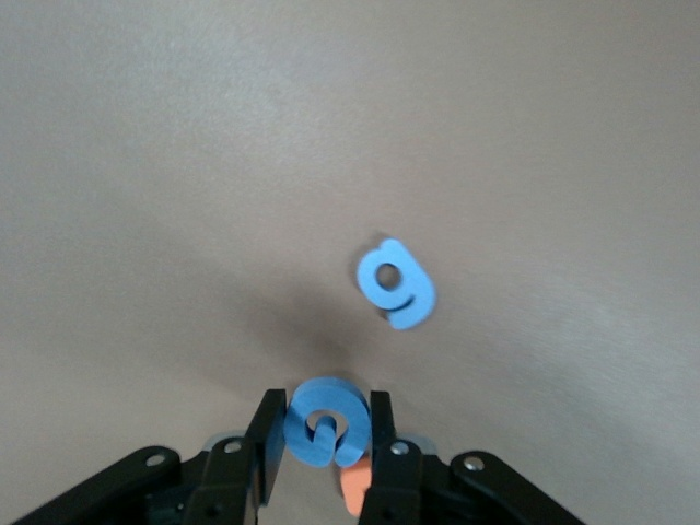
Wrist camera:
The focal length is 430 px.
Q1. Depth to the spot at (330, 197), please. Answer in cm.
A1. About 17.0 centimetres.

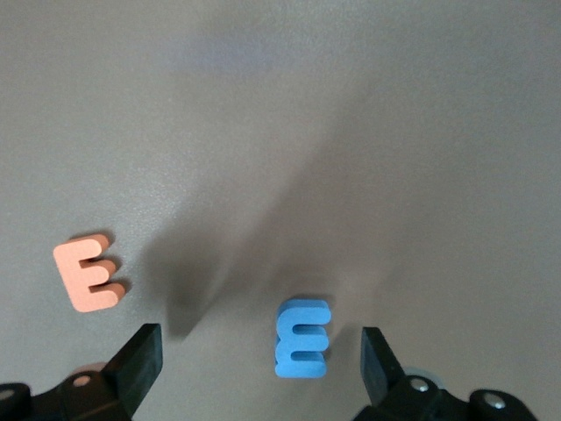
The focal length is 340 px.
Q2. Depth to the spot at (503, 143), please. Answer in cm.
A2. About 14.2 centimetres.

